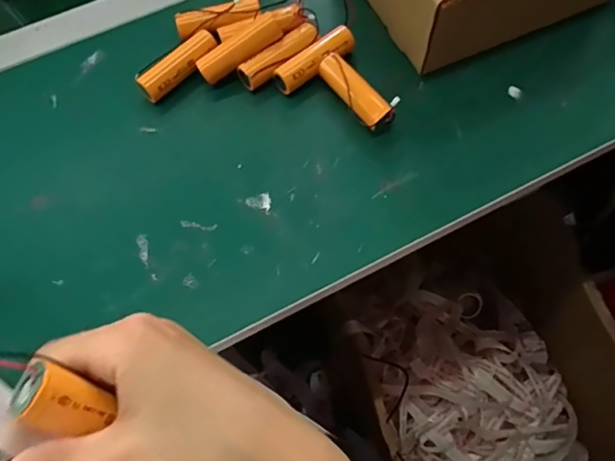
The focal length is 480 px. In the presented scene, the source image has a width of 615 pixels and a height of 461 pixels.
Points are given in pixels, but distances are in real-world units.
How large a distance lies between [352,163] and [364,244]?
0.218 ft

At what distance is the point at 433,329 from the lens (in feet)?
2.840

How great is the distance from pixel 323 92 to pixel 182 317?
0.208 meters

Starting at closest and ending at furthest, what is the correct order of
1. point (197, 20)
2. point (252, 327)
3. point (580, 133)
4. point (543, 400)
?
point (252, 327) → point (580, 133) → point (197, 20) → point (543, 400)

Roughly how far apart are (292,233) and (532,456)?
0.682m

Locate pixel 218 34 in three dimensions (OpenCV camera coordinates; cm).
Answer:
(-7.3, -16.1, 39.5)

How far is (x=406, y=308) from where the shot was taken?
0.825 m

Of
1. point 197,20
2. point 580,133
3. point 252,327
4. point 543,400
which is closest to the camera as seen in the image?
point 252,327

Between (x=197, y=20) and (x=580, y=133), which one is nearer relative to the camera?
(x=580, y=133)

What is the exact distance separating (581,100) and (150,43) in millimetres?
357

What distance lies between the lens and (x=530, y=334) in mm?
839

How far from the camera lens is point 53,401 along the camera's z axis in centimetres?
17.0

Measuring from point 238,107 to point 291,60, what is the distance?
56mm

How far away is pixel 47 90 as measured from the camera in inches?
15.62

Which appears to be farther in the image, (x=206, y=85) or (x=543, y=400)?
(x=543, y=400)

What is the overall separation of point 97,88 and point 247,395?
1.045 feet

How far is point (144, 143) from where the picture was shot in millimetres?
377

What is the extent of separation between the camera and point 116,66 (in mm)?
403

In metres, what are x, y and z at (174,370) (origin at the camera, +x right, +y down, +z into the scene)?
(-0.049, 0.052, 0.179)

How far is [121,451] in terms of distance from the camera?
0.170 m

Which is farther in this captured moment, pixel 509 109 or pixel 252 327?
pixel 509 109

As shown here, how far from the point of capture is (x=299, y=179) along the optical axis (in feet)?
1.181

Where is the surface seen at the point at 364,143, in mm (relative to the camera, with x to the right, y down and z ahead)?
(45, -67, 371)
